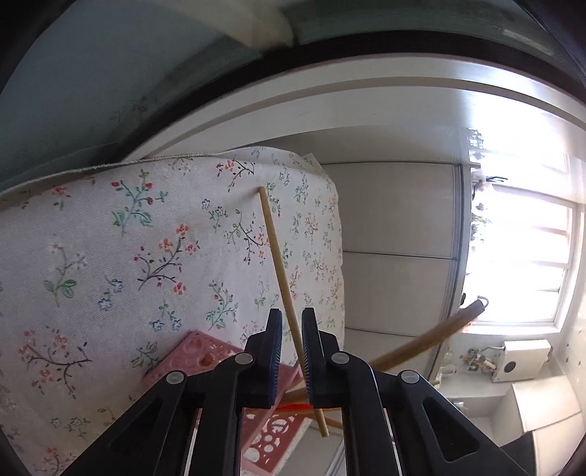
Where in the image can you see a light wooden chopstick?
(278, 264)

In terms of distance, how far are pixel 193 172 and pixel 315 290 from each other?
315 millimetres

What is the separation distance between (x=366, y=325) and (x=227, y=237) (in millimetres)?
1014

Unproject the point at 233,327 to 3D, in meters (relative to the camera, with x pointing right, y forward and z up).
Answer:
(-0.061, 0.212, -0.070)

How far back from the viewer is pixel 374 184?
872 mm

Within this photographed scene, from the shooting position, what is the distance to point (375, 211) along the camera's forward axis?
35.47 inches

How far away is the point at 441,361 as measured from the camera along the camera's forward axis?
34.86 inches

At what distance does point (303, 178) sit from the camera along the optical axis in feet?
1.014

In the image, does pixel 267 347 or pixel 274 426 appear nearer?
pixel 267 347

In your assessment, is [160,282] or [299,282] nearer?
[160,282]

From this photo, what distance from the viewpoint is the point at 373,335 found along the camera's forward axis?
1042mm

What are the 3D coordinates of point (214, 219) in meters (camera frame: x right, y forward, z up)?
(-0.064, 0.174, 0.030)

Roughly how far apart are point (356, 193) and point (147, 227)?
912mm

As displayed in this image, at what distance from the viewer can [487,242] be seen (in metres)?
1.157

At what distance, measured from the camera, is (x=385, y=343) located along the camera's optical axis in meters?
1.022

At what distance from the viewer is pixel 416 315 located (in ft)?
3.013

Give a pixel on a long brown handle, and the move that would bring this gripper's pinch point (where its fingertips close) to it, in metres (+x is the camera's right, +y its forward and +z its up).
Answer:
(428, 341), offset (0.057, -0.051, -0.001)

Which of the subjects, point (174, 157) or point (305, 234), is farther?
point (305, 234)

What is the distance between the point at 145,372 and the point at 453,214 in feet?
3.343
